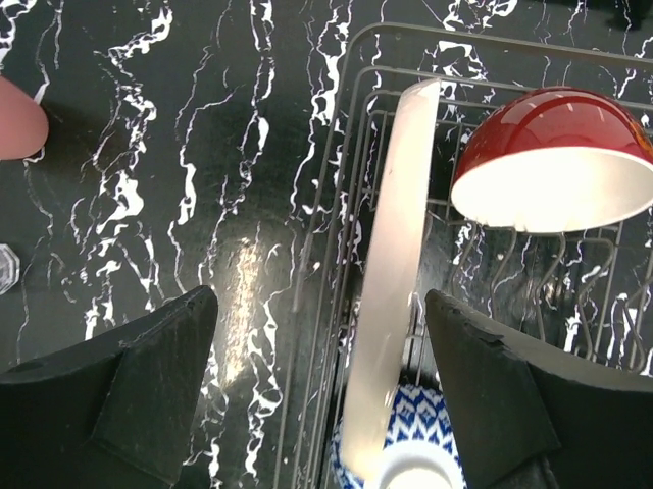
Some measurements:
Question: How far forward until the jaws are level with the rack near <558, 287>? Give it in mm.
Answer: 110 mm.

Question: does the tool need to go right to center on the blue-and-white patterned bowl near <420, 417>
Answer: Yes.

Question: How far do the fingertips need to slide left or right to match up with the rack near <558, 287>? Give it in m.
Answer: Right 0.196 m.

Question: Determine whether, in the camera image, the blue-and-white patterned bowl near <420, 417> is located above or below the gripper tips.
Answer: Below.

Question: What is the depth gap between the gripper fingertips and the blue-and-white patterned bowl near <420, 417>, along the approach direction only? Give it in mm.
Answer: 10 mm.

